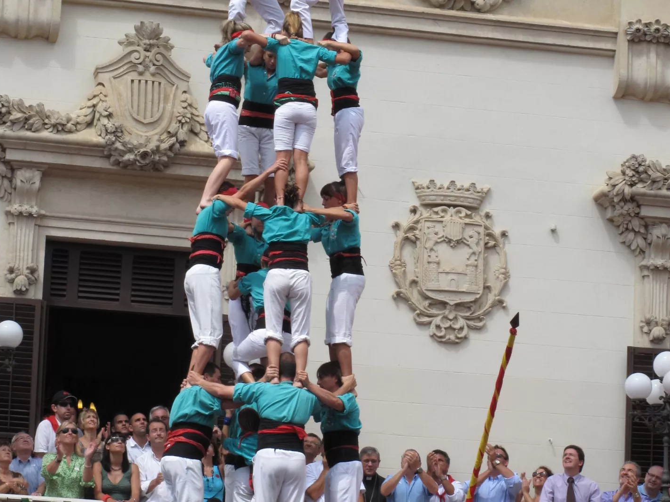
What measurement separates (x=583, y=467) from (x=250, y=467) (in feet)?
21.2

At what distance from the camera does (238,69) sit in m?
15.8

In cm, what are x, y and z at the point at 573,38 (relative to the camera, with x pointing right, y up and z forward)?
(293, 262, 2117)

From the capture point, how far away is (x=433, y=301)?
20319 mm

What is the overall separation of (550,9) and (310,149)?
3.69 m

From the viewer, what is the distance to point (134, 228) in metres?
20.0

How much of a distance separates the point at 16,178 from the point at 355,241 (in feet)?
18.1

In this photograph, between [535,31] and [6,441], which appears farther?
[535,31]

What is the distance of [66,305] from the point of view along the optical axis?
2000 centimetres

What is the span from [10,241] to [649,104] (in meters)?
7.97

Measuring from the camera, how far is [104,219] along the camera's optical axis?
19954 millimetres

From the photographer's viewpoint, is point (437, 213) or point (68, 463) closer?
point (68, 463)

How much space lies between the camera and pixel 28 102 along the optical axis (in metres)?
19.8

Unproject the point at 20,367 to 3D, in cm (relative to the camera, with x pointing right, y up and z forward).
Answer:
(-354, -131, 1932)

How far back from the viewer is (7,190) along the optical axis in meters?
19.6

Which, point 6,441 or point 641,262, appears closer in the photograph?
point 6,441

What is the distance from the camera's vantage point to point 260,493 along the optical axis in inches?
556

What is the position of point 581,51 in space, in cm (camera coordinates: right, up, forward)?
(304, 246, 2120)

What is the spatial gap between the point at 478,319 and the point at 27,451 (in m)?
5.87

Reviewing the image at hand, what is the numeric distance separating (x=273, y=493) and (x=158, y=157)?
6489 mm

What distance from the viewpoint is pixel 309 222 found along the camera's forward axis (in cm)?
1514
